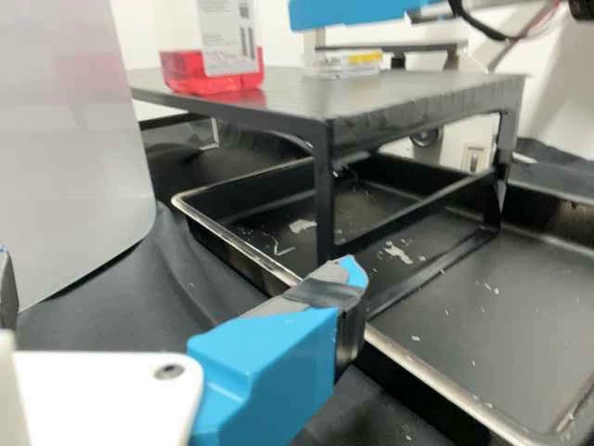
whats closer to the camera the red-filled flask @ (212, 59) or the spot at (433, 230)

red-filled flask @ (212, 59)

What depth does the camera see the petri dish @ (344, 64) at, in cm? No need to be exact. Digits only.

42

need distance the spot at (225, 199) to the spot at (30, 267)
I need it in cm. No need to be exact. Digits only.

20

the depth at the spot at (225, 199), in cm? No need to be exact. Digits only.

48

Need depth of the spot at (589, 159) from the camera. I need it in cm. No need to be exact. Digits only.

62

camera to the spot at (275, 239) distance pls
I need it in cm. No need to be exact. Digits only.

44

